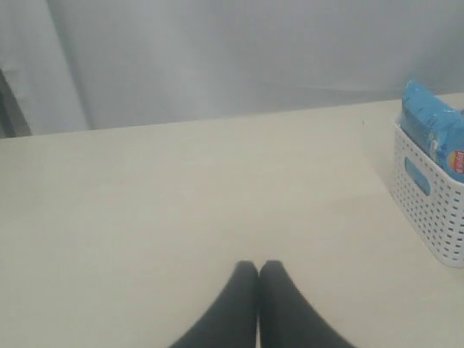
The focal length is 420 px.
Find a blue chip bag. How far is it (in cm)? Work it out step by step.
Location: (458, 143)
Endpoints: (430, 158), (459, 112)
Apparent size = √((459 − 430)² + (158 − 112)²) = 54 px
Real size ≈ 4.3 cm
Distance from the camera = focal length × real size / apparent size = 420 × 4.3 / 54 = 33.4 cm
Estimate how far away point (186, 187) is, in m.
0.500
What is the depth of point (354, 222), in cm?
42.9
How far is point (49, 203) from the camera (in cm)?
48.4
